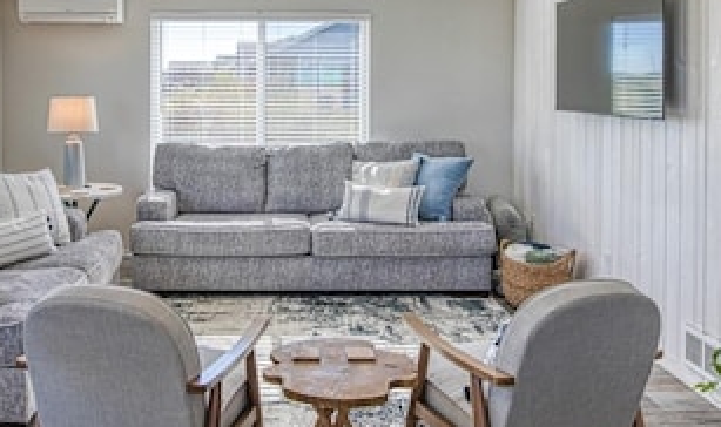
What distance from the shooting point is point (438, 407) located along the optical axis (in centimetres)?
284

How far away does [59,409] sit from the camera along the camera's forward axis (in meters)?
2.45

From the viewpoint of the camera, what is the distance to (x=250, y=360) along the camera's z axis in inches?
113

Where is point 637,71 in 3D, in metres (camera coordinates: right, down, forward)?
(1.34, -0.70, 4.50)

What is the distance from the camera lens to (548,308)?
248 centimetres

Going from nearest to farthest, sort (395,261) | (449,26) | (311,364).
(311,364) < (395,261) < (449,26)

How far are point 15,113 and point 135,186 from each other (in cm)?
107

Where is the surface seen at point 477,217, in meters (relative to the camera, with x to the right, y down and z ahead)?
(0.77, 0.02, 6.06)

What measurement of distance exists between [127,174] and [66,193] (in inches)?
43.9

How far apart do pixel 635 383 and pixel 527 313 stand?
410 mm

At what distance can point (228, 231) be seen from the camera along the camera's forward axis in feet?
18.8

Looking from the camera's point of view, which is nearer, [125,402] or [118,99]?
[125,402]

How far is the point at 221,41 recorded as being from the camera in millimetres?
6806

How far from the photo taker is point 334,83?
695 centimetres

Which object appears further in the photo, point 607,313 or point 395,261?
point 395,261

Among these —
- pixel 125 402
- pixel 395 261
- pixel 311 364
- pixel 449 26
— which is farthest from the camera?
pixel 449 26

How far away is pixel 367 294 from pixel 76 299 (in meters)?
3.65

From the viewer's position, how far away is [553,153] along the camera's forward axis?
6.18m

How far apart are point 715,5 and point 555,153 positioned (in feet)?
7.22

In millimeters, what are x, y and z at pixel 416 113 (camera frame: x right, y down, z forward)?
(425, -778, 6990)

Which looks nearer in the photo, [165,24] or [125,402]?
[125,402]

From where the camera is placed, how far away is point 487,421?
2535 mm

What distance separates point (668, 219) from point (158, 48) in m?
3.99
